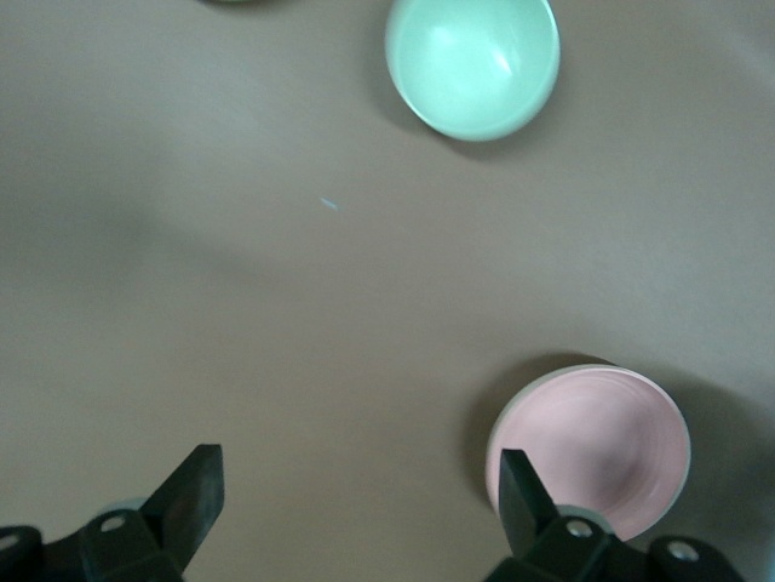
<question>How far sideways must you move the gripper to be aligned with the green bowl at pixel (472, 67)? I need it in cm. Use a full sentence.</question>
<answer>The side offset from the fingertips to the green bowl at pixel (472, 67) works out to 8.2 centimeters right.</answer>
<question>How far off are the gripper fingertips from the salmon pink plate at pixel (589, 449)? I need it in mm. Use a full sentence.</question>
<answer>The straight-line distance between the gripper tips and the salmon pink plate at pixel (589, 449) is 367 millimeters.</answer>
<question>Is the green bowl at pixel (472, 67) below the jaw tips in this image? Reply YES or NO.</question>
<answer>NO.</answer>
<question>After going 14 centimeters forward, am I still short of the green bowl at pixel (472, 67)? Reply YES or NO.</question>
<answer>YES.</answer>
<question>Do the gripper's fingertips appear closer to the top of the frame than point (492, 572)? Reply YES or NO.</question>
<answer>YES.</answer>
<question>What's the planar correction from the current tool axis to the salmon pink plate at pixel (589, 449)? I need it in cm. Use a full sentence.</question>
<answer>In the end effector's frame, pointing the fingers straight at the salmon pink plate at pixel (589, 449) calls for a shift of 20.3 centimeters right and 11.3 centimeters down.</answer>
